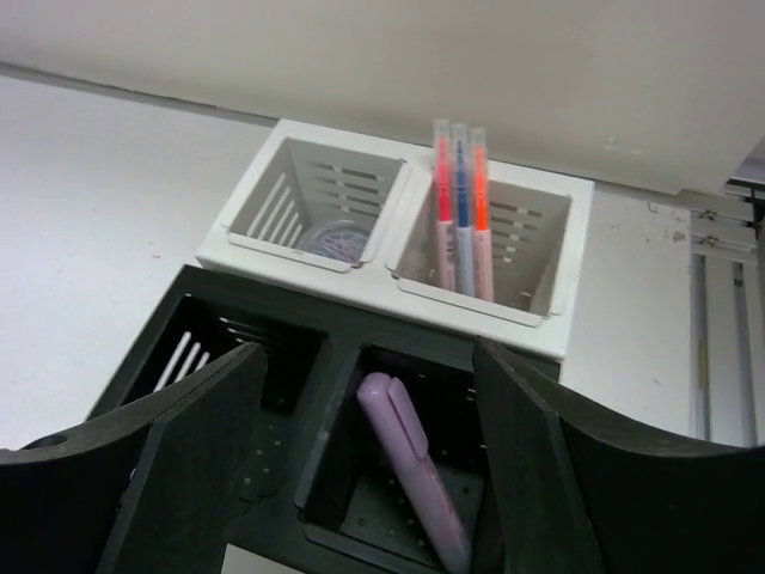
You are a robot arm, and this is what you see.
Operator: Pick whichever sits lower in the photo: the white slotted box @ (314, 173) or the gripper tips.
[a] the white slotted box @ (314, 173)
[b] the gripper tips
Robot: b
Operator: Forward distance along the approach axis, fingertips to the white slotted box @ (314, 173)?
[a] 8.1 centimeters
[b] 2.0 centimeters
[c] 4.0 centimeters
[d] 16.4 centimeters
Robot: d
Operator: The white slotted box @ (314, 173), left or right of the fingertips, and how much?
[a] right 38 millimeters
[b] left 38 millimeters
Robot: b
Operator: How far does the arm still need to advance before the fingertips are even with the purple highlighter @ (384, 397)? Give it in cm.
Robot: 1.4 centimeters.
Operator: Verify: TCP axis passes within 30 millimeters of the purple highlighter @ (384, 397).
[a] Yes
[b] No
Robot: b
